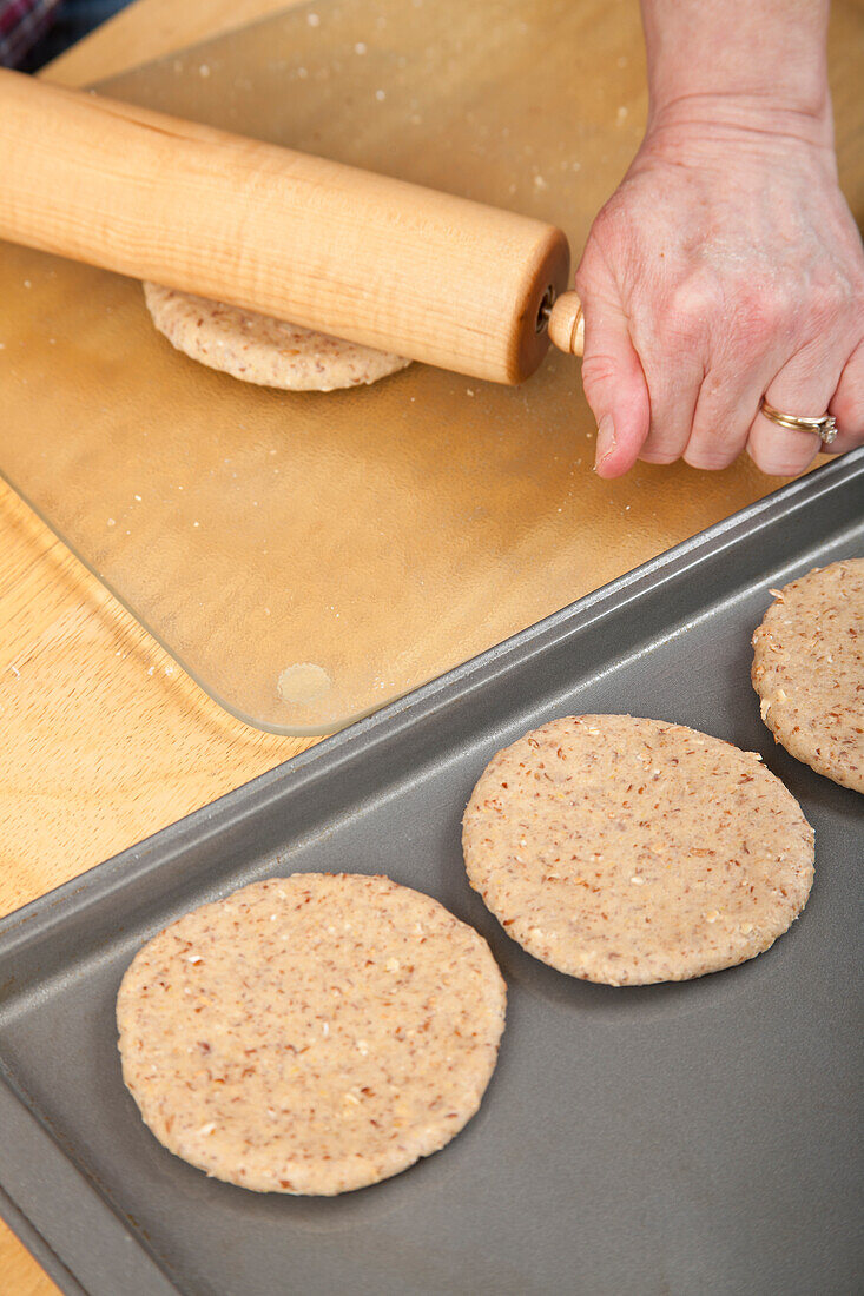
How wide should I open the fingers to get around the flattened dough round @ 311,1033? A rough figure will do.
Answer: 11 centimetres
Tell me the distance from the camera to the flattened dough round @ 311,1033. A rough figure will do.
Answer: 51 centimetres
